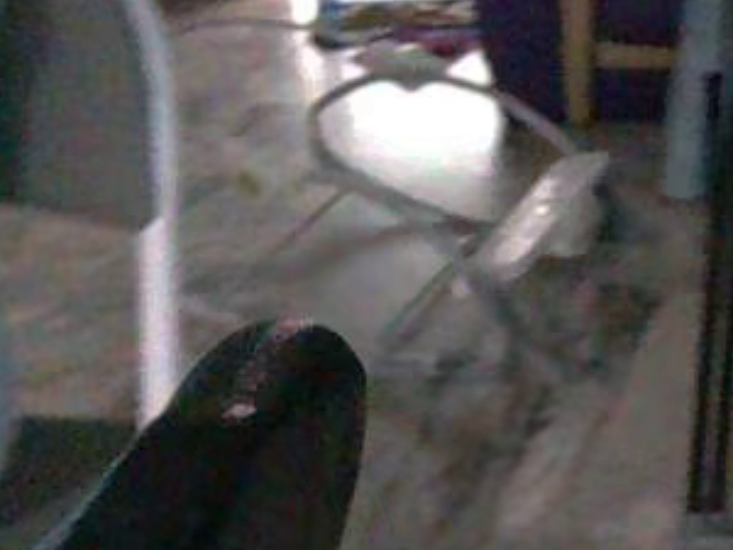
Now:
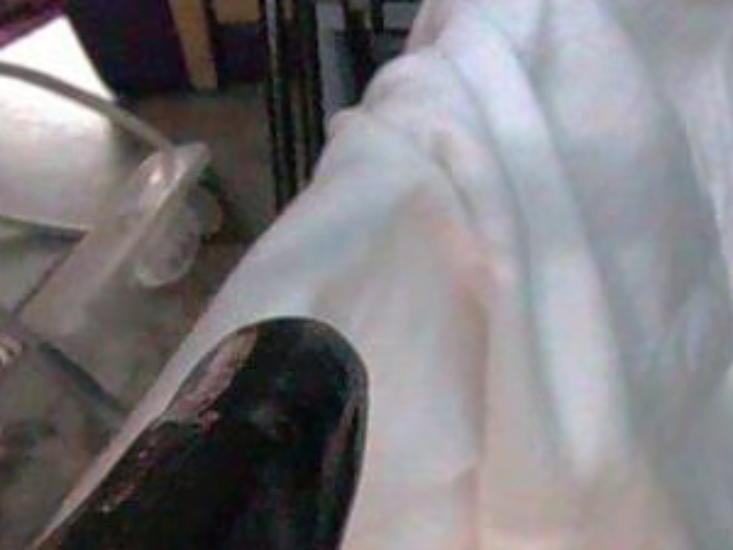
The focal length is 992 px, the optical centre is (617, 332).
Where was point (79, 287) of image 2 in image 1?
[510, 250]
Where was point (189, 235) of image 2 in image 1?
[593, 223]
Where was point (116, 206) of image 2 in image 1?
[532, 196]
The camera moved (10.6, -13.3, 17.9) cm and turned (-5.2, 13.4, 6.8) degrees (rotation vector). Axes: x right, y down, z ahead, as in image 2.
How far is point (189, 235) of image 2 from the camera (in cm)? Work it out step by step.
Match in image 1: (593, 223)
Lens distortion: small
Corrected for the turn = (593, 223) rotated by (5.2, -13.4, -6.8) degrees = (334, 143)
Shift in x = 334 - 189 = 145 px
Pixels from centre = 334 - 617 = -283 px
Depth = (focal length * move right - pixels from centre * move ahead) / shift = (992 * 10.6 - (-283) * 17.9) / 145 = (10515.2 - (-5065.7)) / 145 = 15580.9 / 145 = 107.5 cm
